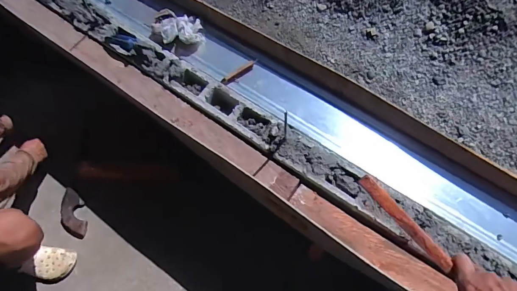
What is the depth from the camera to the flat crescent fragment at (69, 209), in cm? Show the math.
Edge pixels: (72, 188), (75, 237)
Physical size across the line of sight ≈ 18.5 cm
Size in the image = √((75 - 72)² + (237 - 188)²) = 49 px
Focal length ≈ 320 px
Distance from the camera = focal length × physical size / size in the image = 320 × 18.5 / 49 = 120.8 cm
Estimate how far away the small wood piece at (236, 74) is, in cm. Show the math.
Edge pixels: (220, 82), (256, 60)
Physical size across the line of sight ≈ 12.4 cm
Size in the image = √((256 - 220)² + (82 - 60)²) = 42 px
Distance from the camera = focal length × physical size / size in the image = 320 × 12.4 / 42 = 94.5 cm
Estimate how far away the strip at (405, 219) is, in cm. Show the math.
Edge pixels: (362, 176), (451, 269)
Physical size across the line of sight ≈ 17.9 cm
Size in the image = √((451 - 362)² + (269 - 176)²) = 129 px
Distance from the camera = focal length × physical size / size in the image = 320 × 17.9 / 129 = 44.4 cm
